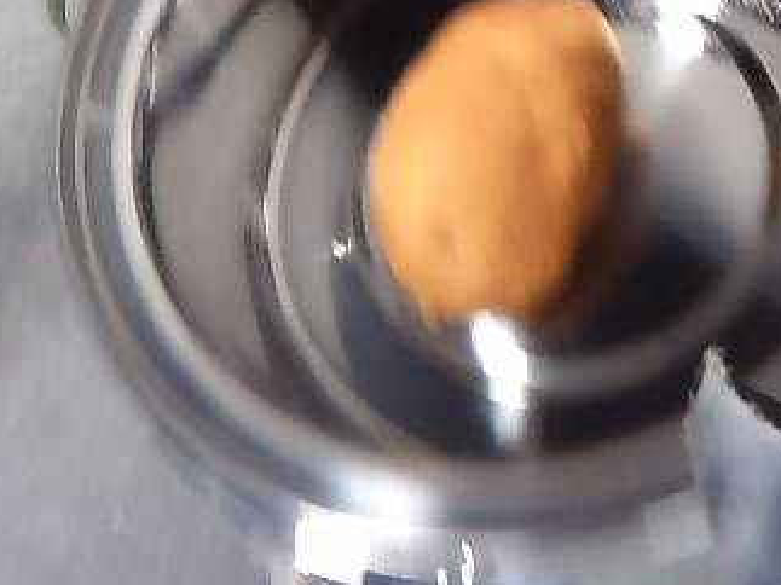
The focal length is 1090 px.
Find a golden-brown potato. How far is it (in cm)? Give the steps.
Pixel: (499, 153)
Endpoints: (387, 99), (607, 209)
Size in pixels = √((607 − 387)² + (209 − 99)²) = 246 px
Real size ≈ 6.6 cm
Distance from the camera = focal length × real size ÷ size in pixels = 1090 × 6.6 ÷ 246 = 29.2 cm
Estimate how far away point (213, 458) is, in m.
0.249
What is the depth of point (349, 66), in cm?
35.4
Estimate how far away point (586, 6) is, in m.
0.292
